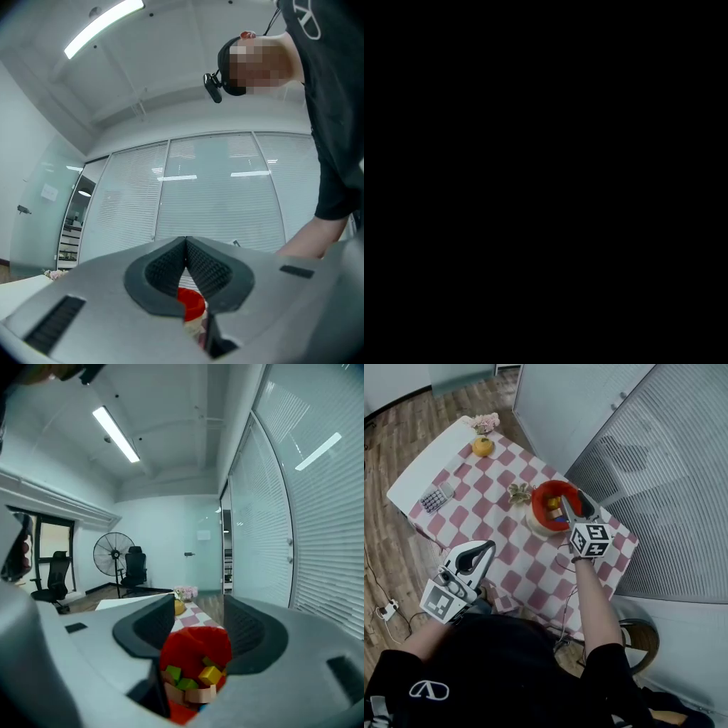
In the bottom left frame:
Input: Depth-wise, how much farther is the surface at column 110, row 518 than the surface at column 219, row 548? (in meters)
Output: 0.50 m
Input: I need to know which of the surface at column 194, row 449 and the surface at column 111, row 589 is farther from the camera.
Output: The surface at column 111, row 589
Input: Hey, which is nearer the camera, the surface at column 99, row 558 or the surface at column 215, row 501?
Output: The surface at column 99, row 558
Input: So how far is the surface at column 194, row 449 from the surface at column 99, row 558? (in meters)
Output: 3.14 m
Input: From this vantage point, how far off is the surface at column 251, row 469? (in meters)
Output: 0.76 m
Input: distance from the surface at column 111, row 589 to the surface at column 215, row 501? (in meters)
Output: 3.68 m
